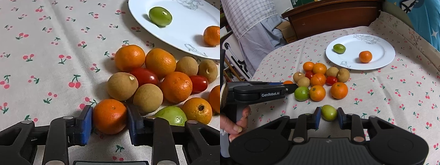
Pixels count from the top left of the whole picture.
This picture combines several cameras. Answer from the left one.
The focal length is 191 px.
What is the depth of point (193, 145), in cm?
7.3
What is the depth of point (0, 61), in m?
0.198
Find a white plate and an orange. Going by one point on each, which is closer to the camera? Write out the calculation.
White plate: pixel (208, 9), depth ≈ 33.4 cm
Orange: pixel (110, 116), depth ≈ 13.8 cm
Depths: 13.8 < 33.4
Answer: orange
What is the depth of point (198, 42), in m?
0.260
